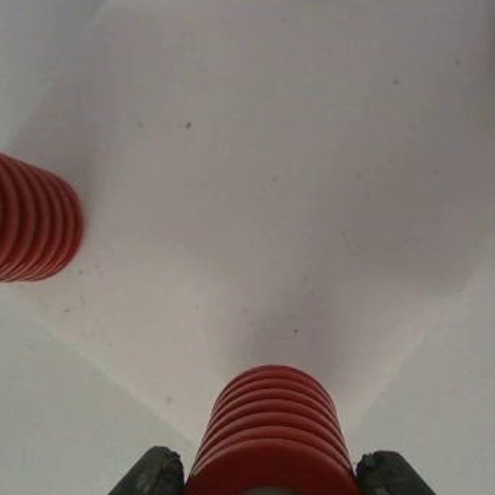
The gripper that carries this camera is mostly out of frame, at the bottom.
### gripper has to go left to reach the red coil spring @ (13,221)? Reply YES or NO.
YES

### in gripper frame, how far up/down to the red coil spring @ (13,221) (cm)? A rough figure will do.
Up: 3 cm

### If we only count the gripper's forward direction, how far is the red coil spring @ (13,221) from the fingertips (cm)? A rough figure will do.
Roughly 4 cm

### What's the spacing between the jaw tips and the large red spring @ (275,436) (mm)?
Roughly 17 mm

